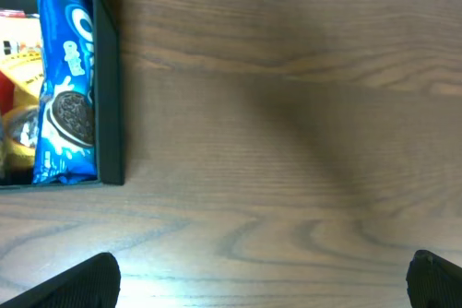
Aligning the TCP with the packet at pixel (65, 151) requires a shift to the left.
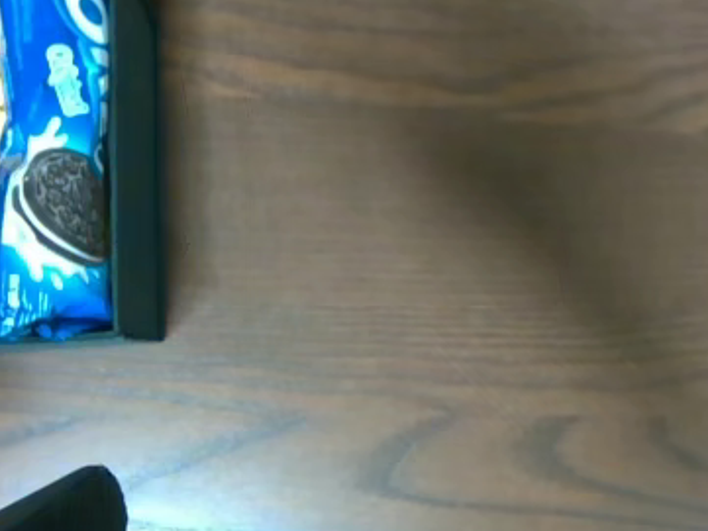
Aligning the TCP with the packet at pixel (50, 302) requires a shift to the left.
